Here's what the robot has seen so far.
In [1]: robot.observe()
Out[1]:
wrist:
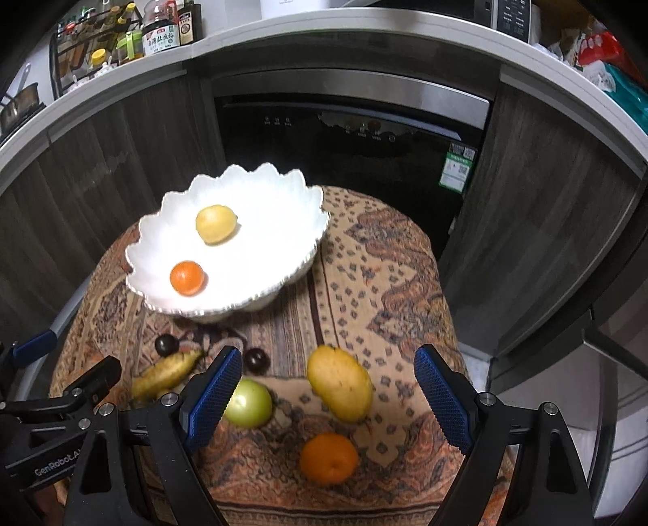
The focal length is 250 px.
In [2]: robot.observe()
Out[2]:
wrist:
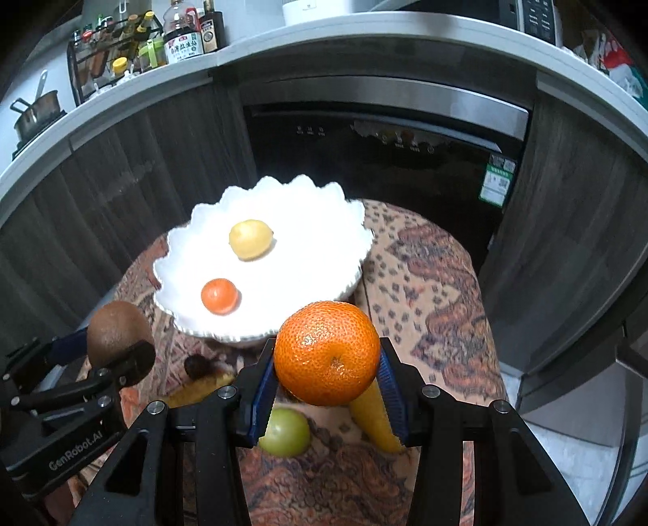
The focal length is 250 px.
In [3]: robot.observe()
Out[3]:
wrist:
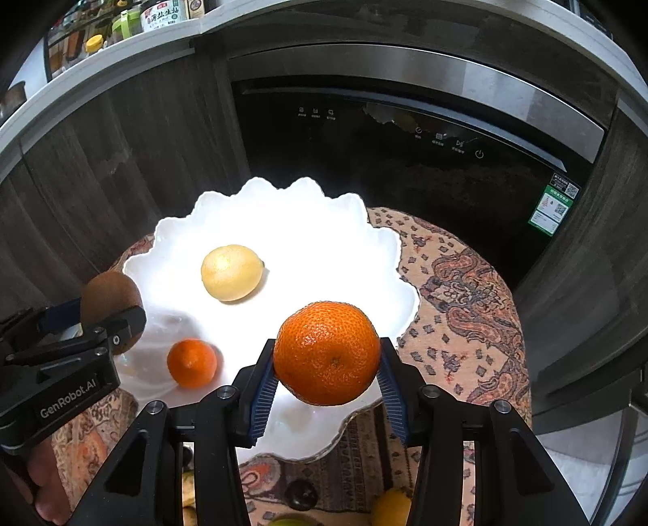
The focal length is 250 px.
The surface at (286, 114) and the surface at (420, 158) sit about 23.5 cm from each other.
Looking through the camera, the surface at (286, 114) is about 35.5 cm away.
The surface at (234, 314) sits 24.2 cm from the camera.
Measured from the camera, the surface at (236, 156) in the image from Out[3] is 49.7 cm away.
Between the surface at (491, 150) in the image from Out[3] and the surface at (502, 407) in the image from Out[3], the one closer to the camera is the surface at (502, 407) in the image from Out[3].
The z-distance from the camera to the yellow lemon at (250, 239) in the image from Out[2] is 32.3 cm.
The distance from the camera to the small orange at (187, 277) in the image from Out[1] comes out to 27.1 cm.
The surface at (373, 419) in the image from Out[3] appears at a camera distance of 18.2 cm.
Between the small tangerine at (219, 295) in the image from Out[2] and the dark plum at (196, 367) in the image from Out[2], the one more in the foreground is the dark plum.
